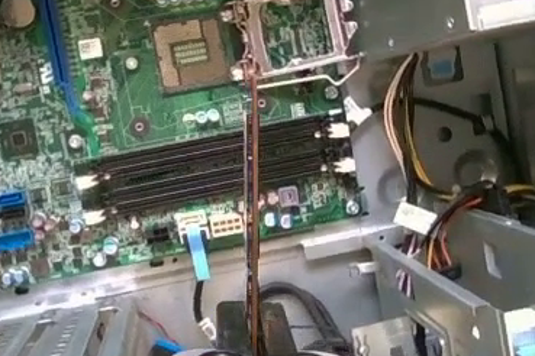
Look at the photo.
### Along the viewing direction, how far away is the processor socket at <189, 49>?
About 34.2 cm

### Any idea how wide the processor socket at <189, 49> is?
About 4.0 cm

